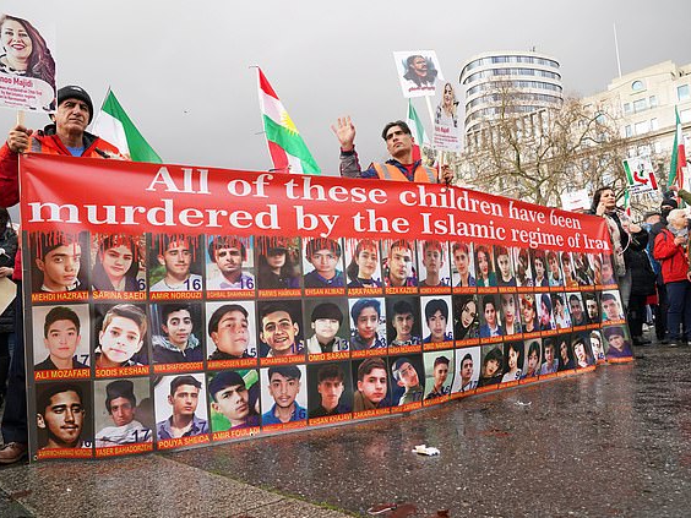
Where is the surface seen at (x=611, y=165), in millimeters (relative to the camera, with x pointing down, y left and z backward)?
(-5323, -15230, -32586)

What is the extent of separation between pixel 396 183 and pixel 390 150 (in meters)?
1.11

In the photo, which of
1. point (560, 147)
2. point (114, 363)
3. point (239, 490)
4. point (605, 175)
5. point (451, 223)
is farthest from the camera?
point (605, 175)

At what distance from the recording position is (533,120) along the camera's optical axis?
117ft

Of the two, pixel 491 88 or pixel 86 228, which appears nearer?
pixel 86 228

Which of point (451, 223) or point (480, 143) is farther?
point (480, 143)

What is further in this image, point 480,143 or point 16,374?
point 480,143

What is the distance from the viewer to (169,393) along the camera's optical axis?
3277mm

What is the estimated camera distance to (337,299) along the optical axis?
388 cm

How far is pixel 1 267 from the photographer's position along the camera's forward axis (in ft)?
16.2

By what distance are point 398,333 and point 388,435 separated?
833mm

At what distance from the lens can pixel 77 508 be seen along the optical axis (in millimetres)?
2334

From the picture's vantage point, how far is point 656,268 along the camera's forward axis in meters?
9.81

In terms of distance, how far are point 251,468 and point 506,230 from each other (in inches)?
130

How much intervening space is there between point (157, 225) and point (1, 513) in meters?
1.70

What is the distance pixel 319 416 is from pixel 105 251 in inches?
66.2

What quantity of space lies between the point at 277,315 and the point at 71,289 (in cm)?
122

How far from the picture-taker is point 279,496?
2.40 metres

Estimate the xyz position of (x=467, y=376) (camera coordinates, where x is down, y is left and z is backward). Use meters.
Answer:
(0.93, -0.97, -4.50)

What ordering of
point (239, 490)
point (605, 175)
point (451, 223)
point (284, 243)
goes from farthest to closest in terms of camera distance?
point (605, 175)
point (451, 223)
point (284, 243)
point (239, 490)

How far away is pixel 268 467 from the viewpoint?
9.41 ft

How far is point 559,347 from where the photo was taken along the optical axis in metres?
5.49

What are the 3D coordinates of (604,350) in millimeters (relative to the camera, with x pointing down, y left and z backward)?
(997, -2810, -6181)
